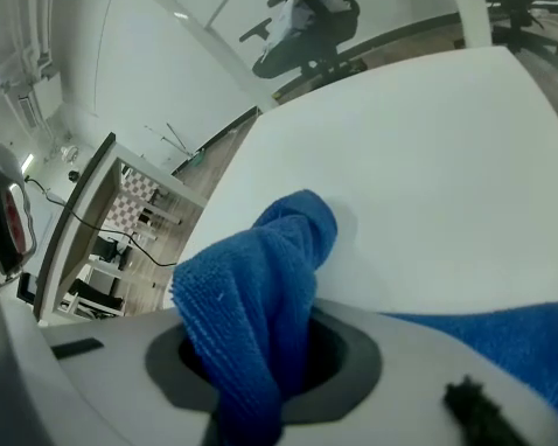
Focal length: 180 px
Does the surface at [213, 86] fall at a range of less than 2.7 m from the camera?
yes
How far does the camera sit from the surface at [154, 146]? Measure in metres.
2.61 m
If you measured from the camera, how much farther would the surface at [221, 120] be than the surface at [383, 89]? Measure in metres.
1.81 m
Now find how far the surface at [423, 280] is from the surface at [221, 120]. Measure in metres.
2.44 m
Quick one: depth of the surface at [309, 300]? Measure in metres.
0.08 m
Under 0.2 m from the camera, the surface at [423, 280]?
yes
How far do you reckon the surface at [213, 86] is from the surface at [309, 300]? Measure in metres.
2.21 m
